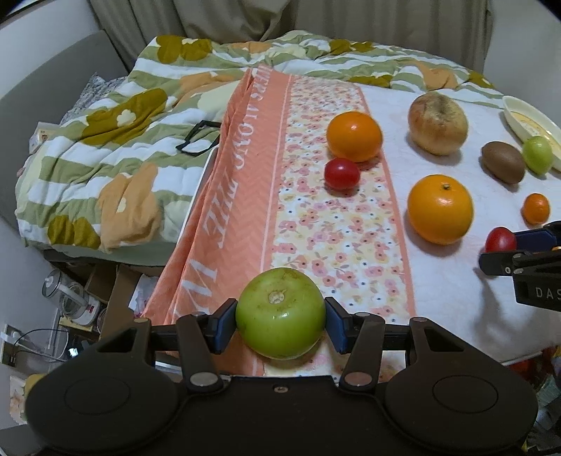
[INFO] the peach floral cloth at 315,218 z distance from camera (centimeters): 22.2
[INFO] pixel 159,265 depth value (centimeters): 65.3
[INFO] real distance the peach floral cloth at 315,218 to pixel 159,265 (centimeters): 56.7
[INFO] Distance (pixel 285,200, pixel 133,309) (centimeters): 74.5
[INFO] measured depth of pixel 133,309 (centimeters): 73.9
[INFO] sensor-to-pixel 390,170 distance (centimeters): 24.4
